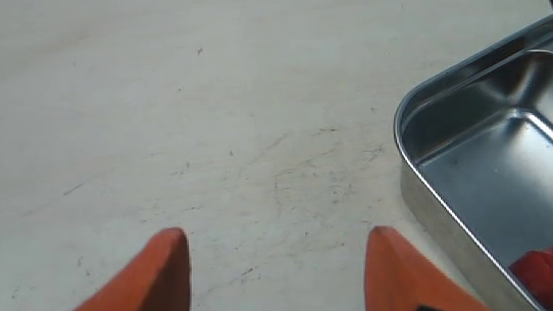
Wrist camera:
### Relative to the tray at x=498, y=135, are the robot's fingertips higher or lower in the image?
lower

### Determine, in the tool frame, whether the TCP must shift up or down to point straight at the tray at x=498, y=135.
down

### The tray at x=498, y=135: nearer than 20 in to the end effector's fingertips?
yep

